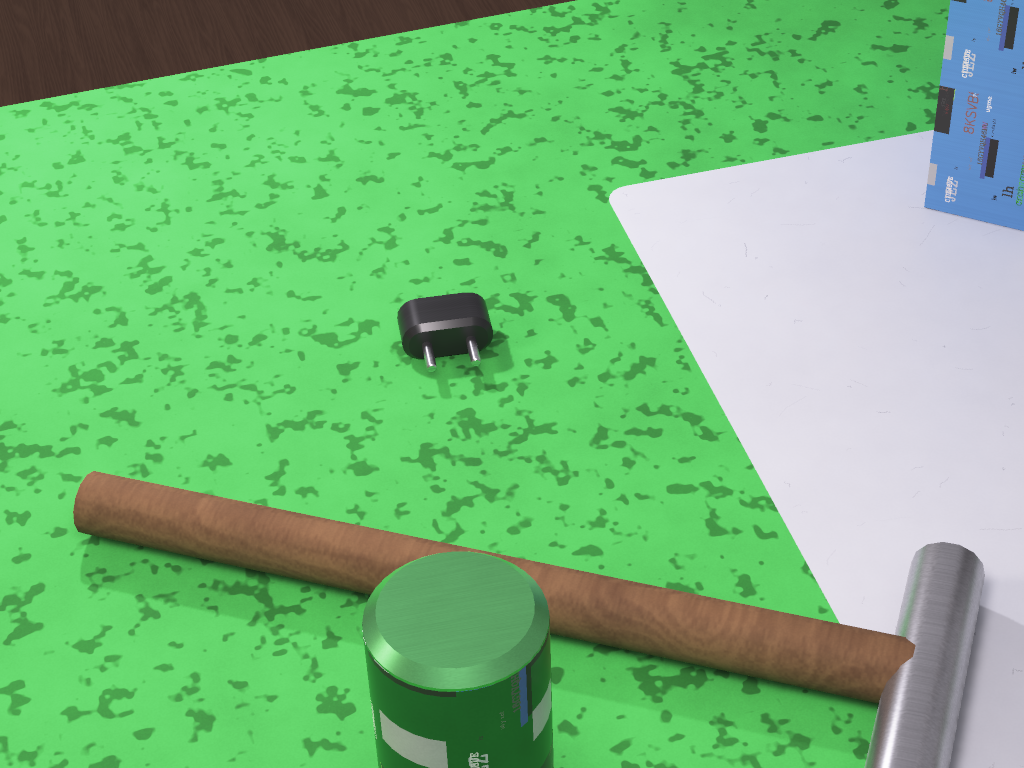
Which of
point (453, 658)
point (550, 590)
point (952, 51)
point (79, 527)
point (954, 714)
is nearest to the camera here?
point (453, 658)

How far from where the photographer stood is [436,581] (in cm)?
56.2

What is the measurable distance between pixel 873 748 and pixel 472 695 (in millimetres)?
179

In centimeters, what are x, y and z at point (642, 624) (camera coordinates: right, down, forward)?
(4.6, 8.6, 69.9)

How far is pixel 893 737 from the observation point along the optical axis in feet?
2.14

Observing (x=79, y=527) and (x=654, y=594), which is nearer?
(x=654, y=594)

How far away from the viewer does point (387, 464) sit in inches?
31.46

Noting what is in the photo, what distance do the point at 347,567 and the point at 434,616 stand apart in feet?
0.59

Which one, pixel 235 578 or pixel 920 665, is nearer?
pixel 920 665

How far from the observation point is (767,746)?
682 mm

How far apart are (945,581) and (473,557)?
21.5cm

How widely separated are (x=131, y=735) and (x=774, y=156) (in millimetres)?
442

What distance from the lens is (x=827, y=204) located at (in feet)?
3.05

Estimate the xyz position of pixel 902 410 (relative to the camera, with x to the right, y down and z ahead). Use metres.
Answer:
(0.162, 0.011, 0.814)

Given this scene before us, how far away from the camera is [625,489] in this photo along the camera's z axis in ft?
2.57

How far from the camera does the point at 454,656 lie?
0.54m

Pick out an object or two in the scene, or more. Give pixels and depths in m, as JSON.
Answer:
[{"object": "hammer", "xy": [612, 607], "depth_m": 0.702}]

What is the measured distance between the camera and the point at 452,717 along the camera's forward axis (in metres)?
0.54
